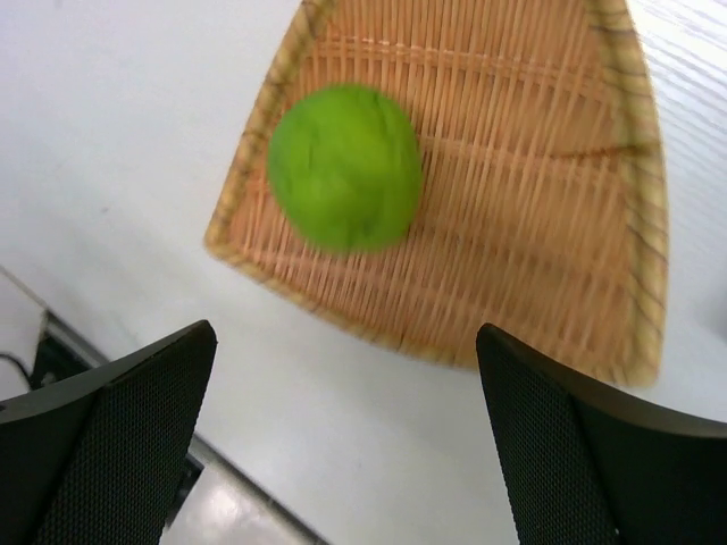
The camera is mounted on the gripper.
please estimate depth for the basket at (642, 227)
0.174 meters
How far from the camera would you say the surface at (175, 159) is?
0.296 meters
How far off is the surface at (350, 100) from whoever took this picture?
0.184 meters
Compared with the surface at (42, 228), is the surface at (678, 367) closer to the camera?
Yes
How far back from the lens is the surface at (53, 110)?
0.327 meters
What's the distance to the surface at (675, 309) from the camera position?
0.208 meters
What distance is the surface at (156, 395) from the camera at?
0.107 meters
